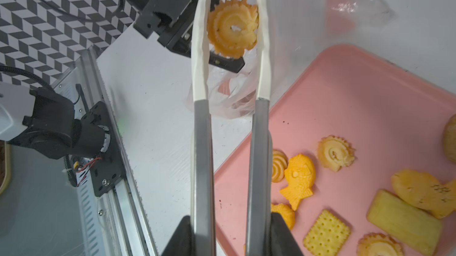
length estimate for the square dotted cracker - 47 mm.
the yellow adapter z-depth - Not in this picture.
